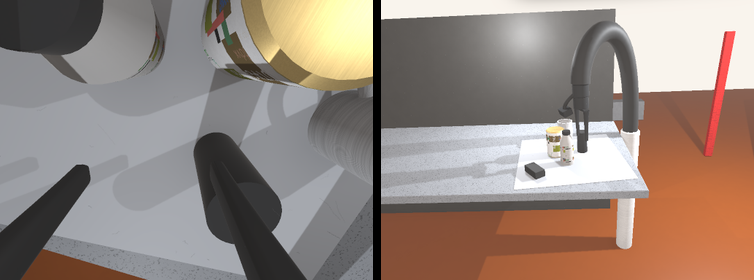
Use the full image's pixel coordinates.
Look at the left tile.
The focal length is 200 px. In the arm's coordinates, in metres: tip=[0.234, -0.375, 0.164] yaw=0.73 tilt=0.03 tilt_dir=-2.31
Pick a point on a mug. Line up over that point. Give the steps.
Mug: at (361, 135)
Spot straight below the gripper: (160, 129)
Gap right in the picture ≈ 0.138 m
Gap up in the picture ≈ 0.010 m (as if seen from straight overhead; perspective puts the point's pixel below the landing spot)
Picture right, in the arm's axes = (cos(yaw), sin(yaw)) = (cos(0.73), sin(0.73)) = (0.745, 0.667)
Picture up, in the arm's axes = (-sin(yaw), cos(yaw)) = (-0.667, 0.745)
Move = gap right × picture right + gap up × picture up = 0.138 × (0.745, 0.667) + 0.010 × (-0.667, 0.745) = (0.096, 0.099) m
New position = tip + move = (0.234, -0.375) + (0.096, 0.099) = (0.330, -0.276) m
Length of the move = √(0.096² + 0.099²) = 0.138 m
Lined up already (within 0.02 m)? 0.138 ≥ 0.02, so no
